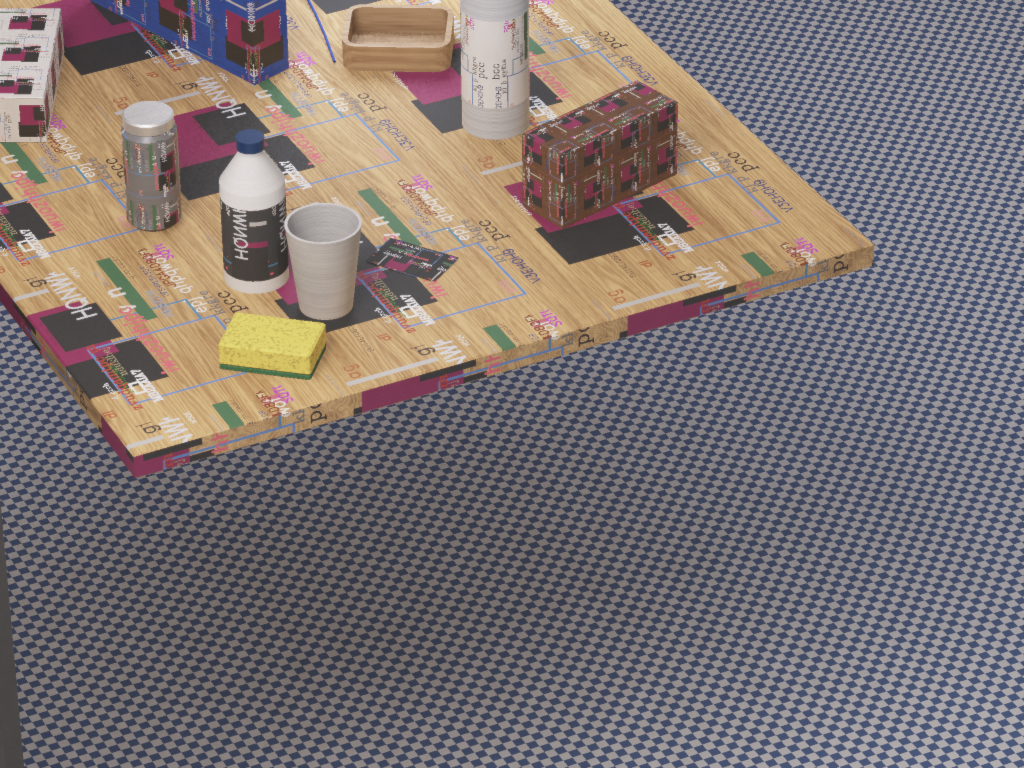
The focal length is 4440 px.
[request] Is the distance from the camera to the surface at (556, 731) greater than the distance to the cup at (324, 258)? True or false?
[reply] true
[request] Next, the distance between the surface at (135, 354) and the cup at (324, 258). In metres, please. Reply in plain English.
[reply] Looks like 0.22 meters.
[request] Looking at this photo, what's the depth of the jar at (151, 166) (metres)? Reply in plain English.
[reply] Its depth is about 4.74 meters.
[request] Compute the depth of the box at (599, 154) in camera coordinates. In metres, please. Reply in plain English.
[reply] Approximately 4.78 meters.
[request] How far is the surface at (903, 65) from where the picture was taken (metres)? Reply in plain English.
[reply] Roughly 6.71 meters from the viewpoint.
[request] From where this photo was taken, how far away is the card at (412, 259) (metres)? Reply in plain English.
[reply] Around 4.74 meters.
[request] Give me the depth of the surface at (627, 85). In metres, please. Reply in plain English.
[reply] It's about 4.86 meters away.
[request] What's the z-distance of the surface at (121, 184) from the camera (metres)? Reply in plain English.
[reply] About 4.88 meters.
